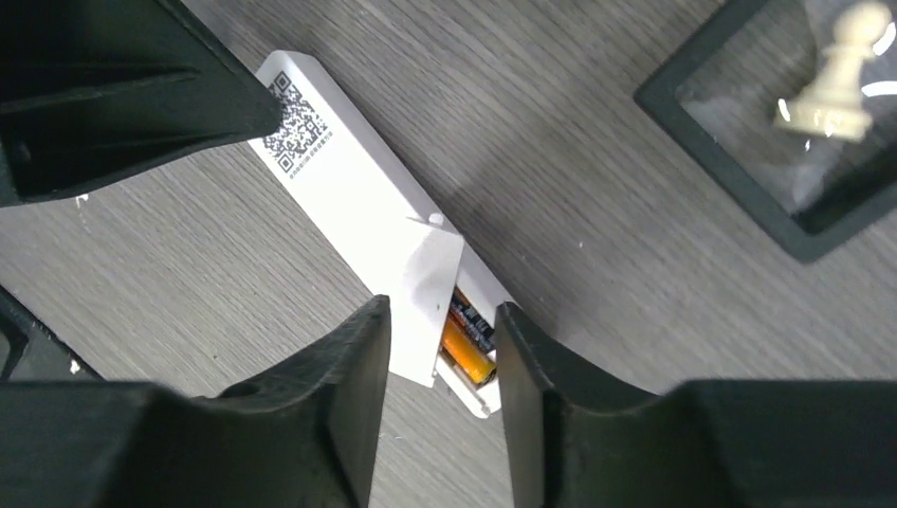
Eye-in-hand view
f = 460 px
> For the white plastic battery cover near (353, 187), what's the left/right correction for the gripper in inches?
1.2 left
> In the approach direction, what's the distance between the fingertips and the white plastic battery cover near (353, 187) in inches? Leave out the unit.
1.5
